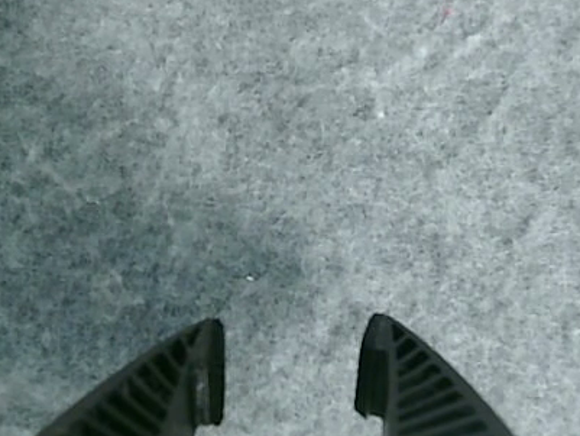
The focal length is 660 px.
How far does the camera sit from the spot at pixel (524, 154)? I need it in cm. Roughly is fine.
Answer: approx. 15 cm
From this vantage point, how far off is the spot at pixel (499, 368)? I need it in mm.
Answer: approx. 148 mm
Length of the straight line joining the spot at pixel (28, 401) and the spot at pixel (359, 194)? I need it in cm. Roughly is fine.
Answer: approx. 9 cm
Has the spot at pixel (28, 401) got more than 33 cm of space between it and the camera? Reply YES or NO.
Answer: NO
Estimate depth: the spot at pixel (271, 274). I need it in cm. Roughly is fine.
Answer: approx. 15 cm
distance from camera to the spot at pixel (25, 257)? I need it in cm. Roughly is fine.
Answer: approx. 15 cm
